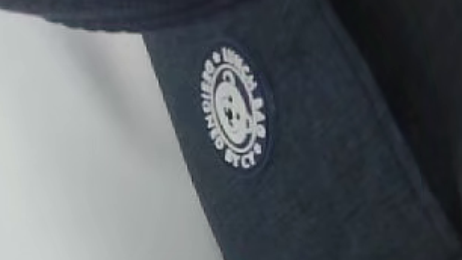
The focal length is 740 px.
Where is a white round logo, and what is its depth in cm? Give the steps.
Location: (234, 108)
Edges: (219, 49), (249, 168)
Apparent size = √((249 - 219)² + (168 - 49)²) = 123 px
Physical size ≈ 3.4 cm
Distance = focal length · physical size / apparent size = 740 · 3.4 / 123 = 20.5 cm
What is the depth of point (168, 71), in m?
0.241
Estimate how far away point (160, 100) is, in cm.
28.4
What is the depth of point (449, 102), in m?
0.134
